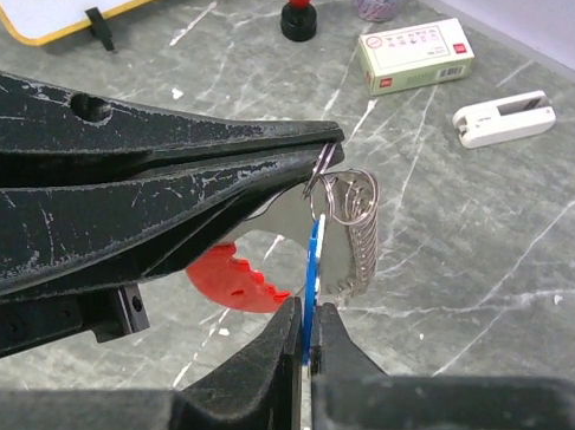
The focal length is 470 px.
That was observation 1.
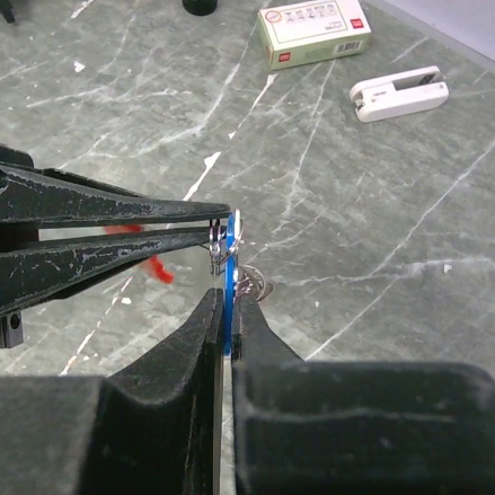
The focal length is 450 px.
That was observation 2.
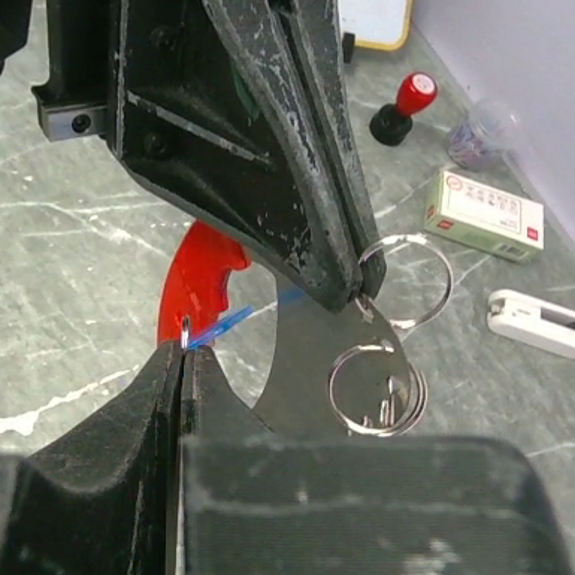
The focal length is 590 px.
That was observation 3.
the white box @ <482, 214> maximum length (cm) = 11.7
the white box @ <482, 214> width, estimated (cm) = 6.2
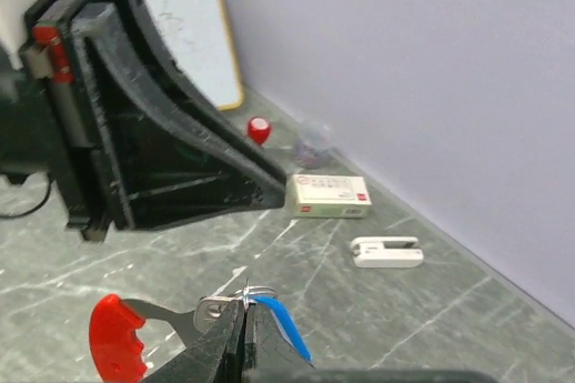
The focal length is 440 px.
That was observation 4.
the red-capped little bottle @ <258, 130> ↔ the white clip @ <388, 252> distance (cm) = 24.9
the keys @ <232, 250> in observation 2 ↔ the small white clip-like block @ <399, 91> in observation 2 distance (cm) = 39.6
